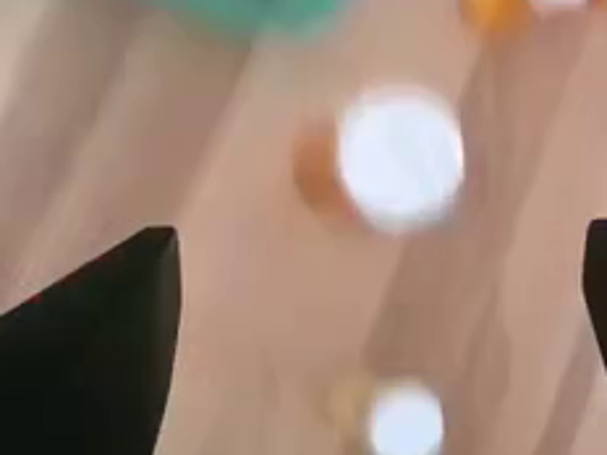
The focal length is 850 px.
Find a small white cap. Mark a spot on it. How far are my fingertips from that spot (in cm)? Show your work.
Where the fingertips would meet: at (379, 262), depth ≈ 11.0 cm
Small white cap: at (401, 129), depth ≈ 28.1 cm
Ahead = object depth − fingertip depth = 28.1 − 11.0 = 17.1 cm
Right of the fingertips ≈ 2.3 cm
Down from the fingertips ≈ -1.4 cm
Total distance = √(ahead² + right² + down²) = √(17.1² + 2.3² + (-1.4)²) = 17.3 cm
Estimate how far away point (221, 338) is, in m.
0.321
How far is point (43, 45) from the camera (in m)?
0.312
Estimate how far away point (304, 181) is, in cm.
33.6
